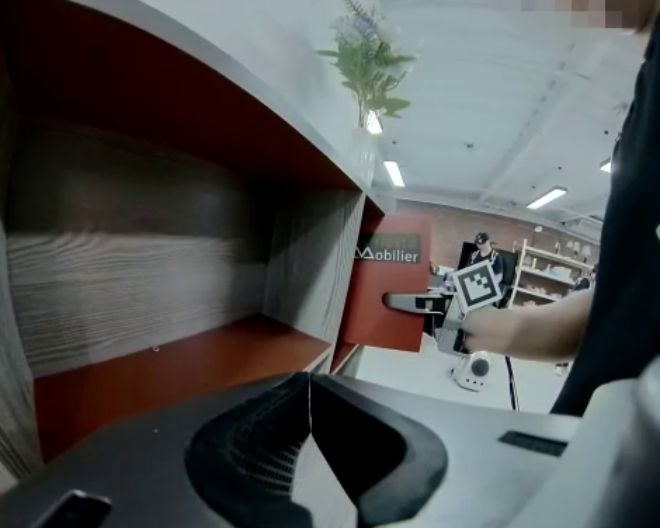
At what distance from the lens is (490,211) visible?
4048mm

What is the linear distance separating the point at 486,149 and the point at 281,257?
143.20 inches

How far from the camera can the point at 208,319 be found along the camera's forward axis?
0.770 feet

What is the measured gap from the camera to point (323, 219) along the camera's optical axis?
278mm

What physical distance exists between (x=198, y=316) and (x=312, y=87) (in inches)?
16.51

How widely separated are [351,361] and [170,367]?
464 mm

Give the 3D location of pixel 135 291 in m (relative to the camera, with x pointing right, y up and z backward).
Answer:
(-0.180, -0.025, -0.151)

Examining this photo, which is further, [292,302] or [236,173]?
[292,302]

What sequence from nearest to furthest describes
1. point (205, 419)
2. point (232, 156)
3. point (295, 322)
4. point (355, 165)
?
point (205, 419) → point (232, 156) → point (295, 322) → point (355, 165)

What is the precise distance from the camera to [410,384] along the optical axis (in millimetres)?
1846

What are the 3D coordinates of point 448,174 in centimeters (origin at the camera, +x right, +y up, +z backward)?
(232.3, 173.4, -374.6)

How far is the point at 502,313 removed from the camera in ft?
0.987

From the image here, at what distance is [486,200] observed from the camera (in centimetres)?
405.0

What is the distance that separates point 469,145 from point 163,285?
3.705 meters

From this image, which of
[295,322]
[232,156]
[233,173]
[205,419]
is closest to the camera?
[205,419]

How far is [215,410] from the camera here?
0.065m

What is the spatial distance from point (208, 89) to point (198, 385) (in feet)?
0.693

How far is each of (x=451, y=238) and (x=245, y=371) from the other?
5054 millimetres

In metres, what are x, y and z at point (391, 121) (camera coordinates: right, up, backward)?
(0.851, 1.925, -2.553)

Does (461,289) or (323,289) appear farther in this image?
(461,289)

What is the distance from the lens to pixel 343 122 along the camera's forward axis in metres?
0.450

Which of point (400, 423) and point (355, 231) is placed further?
point (355, 231)

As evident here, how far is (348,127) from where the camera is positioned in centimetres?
48.0
